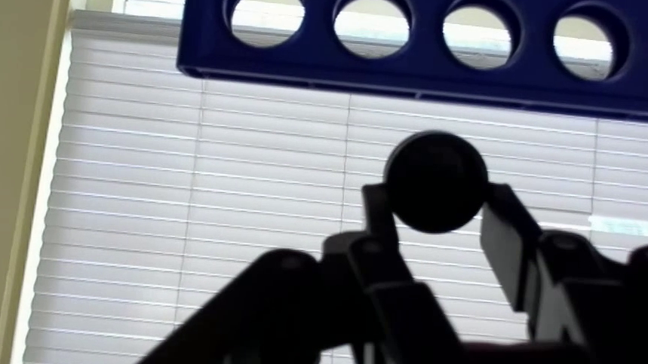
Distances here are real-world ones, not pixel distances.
How far does the spot at (x=606, y=124) sit from the spot at (x=565, y=143)? A rough figure will do. Answer: Just about 0.06 m.
Estimate the real-world distance between the spot at (x=231, y=267) and the spot at (x=176, y=313). A rough figure will do. Answer: Around 0.09 m.
Please compute the straight-line distance between the spot at (x=523, y=82) and the spot at (x=235, y=212). A rough figure will do. Answer: roughly 0.57 m
What's the camera's distance to the spot at (x=176, y=313)? A rough figure will do. Answer: Depth: 0.70 m.
Checking: how far is the spot at (x=606, y=124) from my camera right now? A rough figure will do. Answer: Close to 0.72 m.
How far into the scene is the spot at (x=534, y=212), counting from the camera? A rough figure will do. Answer: The depth is 0.72 m.
Say which is more distant from the camera: the spot at (x=523, y=82) or the spot at (x=565, y=143). Answer: Farther: the spot at (x=565, y=143)
How far away from the viewer does the spot at (x=235, y=212) sit? A rough figure will do. Answer: Close to 0.71 m.
